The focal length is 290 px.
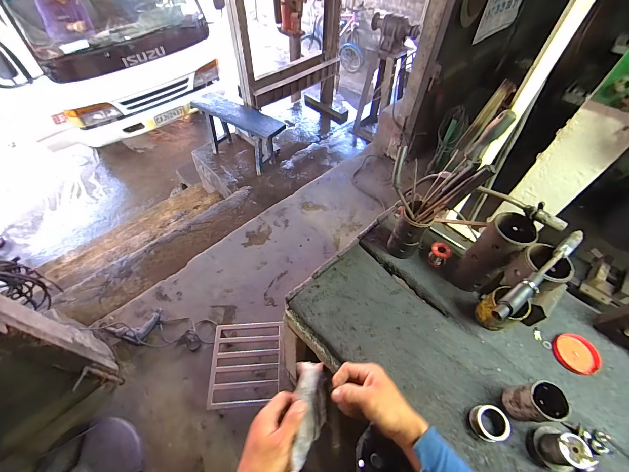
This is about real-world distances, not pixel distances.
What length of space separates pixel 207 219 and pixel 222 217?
0.117m

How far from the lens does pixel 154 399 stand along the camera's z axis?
1.412m

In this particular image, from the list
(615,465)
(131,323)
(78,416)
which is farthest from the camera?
(131,323)

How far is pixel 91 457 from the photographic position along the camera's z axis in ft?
4.002

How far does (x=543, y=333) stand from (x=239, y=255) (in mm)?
1578

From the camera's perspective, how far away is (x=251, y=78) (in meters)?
2.565

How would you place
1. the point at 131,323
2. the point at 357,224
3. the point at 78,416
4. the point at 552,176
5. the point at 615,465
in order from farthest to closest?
the point at 357,224, the point at 131,323, the point at 78,416, the point at 552,176, the point at 615,465

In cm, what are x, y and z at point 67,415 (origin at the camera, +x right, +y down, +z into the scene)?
(-113.2, 82.1, 133.4)

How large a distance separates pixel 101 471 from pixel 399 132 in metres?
2.709

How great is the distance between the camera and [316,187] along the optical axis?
229.9 cm

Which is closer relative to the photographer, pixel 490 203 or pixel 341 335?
pixel 341 335

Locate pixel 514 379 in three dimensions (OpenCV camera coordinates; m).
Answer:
(0.458, 0.328, 0.668)

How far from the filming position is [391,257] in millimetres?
857

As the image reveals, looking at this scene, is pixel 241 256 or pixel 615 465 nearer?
pixel 615 465

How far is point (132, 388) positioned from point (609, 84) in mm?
2035

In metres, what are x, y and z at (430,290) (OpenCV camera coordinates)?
(0.319, 0.151, 0.800)

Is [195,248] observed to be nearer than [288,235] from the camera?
No

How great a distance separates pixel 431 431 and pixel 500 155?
608 millimetres

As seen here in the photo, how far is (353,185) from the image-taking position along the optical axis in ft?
7.790

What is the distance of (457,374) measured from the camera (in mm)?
684

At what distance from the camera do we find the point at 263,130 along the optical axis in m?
2.362

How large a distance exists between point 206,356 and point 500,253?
1423mm

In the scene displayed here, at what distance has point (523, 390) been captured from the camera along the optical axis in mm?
584
